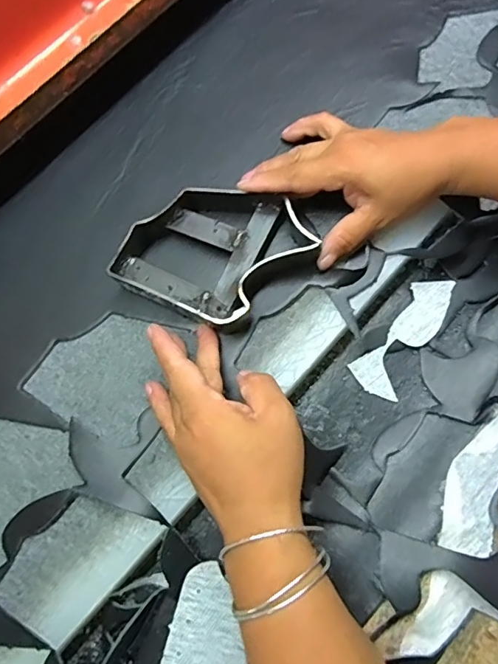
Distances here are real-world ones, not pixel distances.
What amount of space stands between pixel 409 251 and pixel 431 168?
0.069 metres

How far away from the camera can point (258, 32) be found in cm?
43.9

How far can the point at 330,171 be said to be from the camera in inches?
13.30

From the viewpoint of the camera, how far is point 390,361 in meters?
0.394

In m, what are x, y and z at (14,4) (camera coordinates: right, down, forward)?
(-0.157, -0.221, 0.334)

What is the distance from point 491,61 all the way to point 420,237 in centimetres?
18.3

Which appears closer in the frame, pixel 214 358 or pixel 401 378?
pixel 214 358

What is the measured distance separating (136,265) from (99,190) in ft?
0.306

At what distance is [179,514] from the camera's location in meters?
0.347

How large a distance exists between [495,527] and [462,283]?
0.622 ft

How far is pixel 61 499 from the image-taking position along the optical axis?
354 millimetres

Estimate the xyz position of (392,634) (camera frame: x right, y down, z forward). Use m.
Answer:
(0.100, 0.208, 0.337)

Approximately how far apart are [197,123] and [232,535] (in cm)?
33.0

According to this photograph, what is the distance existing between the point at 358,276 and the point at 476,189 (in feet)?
0.343

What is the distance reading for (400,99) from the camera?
406 millimetres

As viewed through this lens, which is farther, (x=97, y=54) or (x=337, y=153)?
(x=97, y=54)

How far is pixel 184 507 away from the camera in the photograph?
1.144ft

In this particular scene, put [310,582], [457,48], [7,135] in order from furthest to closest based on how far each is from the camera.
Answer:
[457,48]
[7,135]
[310,582]

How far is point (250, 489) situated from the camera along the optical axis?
0.939 ft

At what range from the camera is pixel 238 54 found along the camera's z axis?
436 millimetres

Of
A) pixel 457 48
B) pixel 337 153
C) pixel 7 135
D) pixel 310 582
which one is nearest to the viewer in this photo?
pixel 310 582

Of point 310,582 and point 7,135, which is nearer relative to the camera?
point 310,582

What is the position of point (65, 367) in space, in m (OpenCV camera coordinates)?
(-0.138, 0.026, 0.382)
